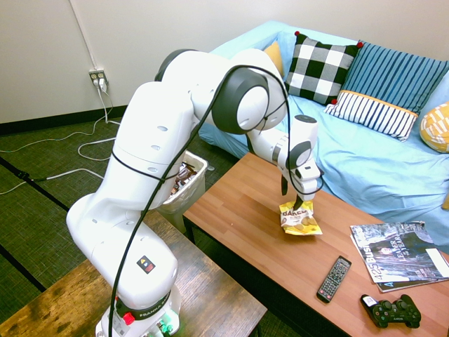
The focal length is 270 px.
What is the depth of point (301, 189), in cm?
88.9
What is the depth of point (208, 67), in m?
0.43
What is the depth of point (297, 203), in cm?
94.9
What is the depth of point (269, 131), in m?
0.81
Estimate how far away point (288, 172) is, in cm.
95.4
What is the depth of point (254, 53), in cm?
50.8
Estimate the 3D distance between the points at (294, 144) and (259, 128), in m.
0.18
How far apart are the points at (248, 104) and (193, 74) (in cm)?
10.6
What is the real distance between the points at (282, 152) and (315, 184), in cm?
18.3
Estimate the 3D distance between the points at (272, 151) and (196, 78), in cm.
40.5
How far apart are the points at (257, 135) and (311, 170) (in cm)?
20.8
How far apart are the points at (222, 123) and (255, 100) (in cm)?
6.1
